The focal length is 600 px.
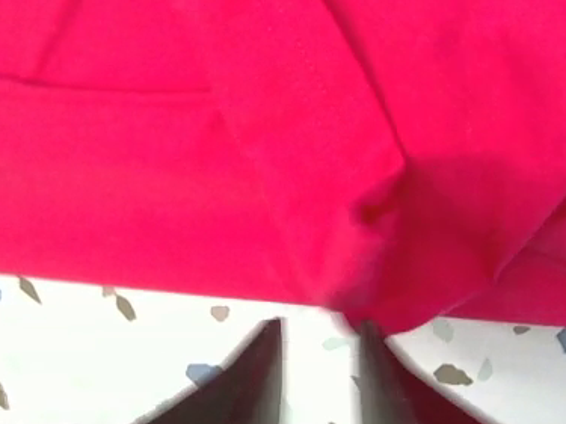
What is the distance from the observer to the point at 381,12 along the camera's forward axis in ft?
0.597

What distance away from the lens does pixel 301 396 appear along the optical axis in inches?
9.15

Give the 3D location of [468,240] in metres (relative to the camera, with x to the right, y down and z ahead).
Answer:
(0.056, 0.009, 0.176)

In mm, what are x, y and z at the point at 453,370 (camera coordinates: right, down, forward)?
(60, 56, 202)

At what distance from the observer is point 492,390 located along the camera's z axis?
196mm

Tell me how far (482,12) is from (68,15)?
175mm

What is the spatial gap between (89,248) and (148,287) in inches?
1.32

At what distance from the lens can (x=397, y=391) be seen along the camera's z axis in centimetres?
9.3

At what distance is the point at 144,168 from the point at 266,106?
74 millimetres

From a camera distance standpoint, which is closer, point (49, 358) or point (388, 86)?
point (388, 86)

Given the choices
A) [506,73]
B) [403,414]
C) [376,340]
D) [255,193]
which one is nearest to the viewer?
[403,414]

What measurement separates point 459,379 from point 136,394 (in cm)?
15.1

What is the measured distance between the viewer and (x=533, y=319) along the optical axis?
179mm

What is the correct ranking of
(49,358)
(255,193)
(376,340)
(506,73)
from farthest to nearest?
(49,358), (255,193), (506,73), (376,340)

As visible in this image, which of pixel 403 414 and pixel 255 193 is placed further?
pixel 255 193

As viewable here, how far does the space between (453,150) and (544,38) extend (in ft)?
0.125

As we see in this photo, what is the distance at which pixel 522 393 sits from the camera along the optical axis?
191mm

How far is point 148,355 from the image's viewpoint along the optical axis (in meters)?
0.268

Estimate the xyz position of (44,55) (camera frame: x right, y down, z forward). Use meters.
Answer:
(-0.104, -0.068, 0.272)

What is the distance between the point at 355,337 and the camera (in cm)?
21.8

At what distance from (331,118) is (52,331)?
18.9 cm

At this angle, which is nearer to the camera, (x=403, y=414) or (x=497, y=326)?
(x=403, y=414)

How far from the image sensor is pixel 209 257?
0.791 feet
